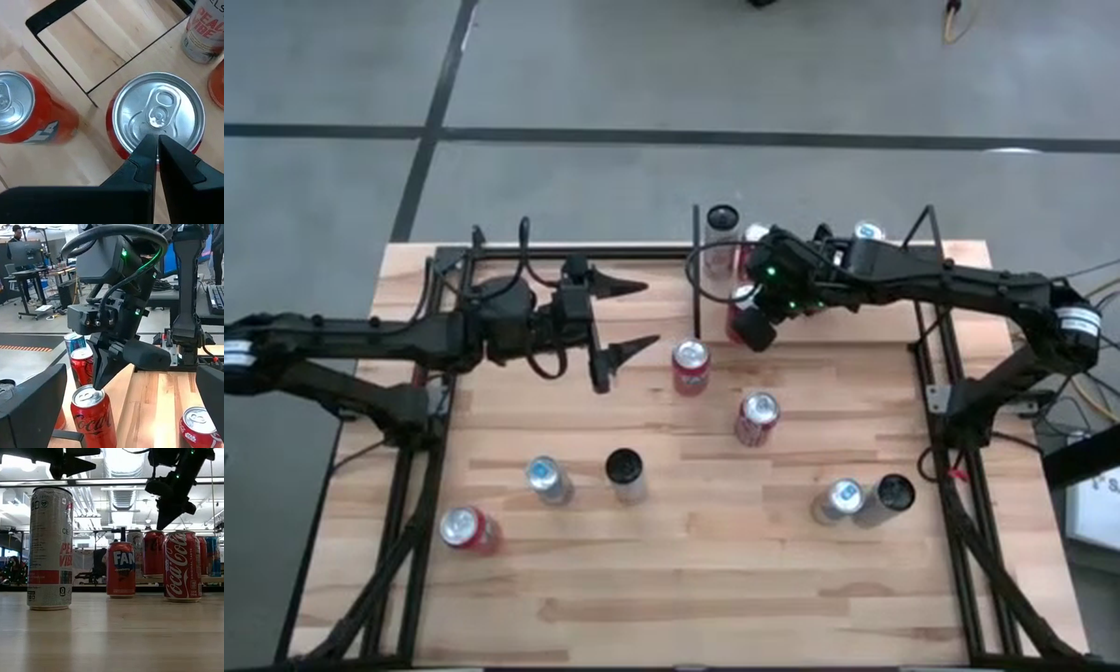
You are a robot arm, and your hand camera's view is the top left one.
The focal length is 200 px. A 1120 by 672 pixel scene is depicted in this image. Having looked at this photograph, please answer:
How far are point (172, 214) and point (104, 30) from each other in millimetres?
293

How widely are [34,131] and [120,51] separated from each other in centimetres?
18.1

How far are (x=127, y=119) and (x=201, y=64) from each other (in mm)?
171

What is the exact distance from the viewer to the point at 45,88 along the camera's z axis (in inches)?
7.69

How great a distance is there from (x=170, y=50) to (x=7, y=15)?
0.862 feet

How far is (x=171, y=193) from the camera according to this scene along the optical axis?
0.077 metres

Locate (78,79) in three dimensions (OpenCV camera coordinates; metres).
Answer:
(-0.048, -0.048, 0.305)

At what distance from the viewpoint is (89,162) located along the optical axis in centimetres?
28.1

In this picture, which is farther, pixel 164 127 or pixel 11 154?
pixel 11 154

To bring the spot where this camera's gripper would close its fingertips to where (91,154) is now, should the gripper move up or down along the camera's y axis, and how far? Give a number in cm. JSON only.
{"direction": "down", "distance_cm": 4.0}

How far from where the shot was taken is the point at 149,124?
11.5 cm

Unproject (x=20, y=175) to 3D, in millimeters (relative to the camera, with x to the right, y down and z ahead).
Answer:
(-120, 85, 288)

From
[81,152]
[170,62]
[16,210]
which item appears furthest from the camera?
[81,152]

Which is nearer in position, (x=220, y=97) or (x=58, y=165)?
(x=220, y=97)

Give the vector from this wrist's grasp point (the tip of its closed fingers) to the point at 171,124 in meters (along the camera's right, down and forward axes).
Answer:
(0.008, -0.010, 0.008)

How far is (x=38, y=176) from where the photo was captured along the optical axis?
0.935 feet

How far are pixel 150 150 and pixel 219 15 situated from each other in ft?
0.470

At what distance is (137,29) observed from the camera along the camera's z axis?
1.016 ft

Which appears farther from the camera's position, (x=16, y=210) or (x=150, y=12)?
(x=150, y=12)

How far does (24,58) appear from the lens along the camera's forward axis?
1.053ft

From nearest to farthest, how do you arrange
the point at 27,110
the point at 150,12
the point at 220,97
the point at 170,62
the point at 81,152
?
the point at 27,110, the point at 220,97, the point at 170,62, the point at 81,152, the point at 150,12

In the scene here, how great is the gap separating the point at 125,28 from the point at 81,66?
0.297 feet

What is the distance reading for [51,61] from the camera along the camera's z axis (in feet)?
1.035

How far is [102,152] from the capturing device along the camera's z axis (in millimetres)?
281

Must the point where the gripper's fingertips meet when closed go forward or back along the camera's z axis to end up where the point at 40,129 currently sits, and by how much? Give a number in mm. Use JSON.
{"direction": "forward", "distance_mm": 83}

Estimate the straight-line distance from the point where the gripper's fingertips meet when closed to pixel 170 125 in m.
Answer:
0.014

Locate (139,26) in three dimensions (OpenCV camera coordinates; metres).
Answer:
(0.044, -0.133, 0.311)
